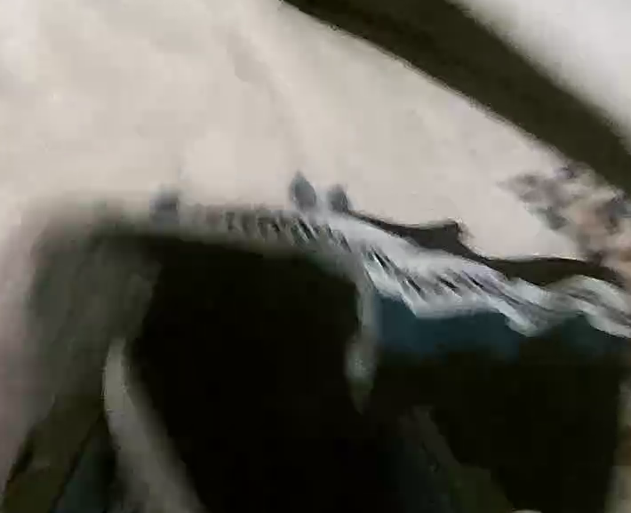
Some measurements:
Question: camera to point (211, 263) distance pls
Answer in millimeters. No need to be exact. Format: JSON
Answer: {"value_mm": 152}

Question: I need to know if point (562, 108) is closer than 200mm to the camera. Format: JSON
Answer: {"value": false}

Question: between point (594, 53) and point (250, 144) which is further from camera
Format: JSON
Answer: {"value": "point (594, 53)"}

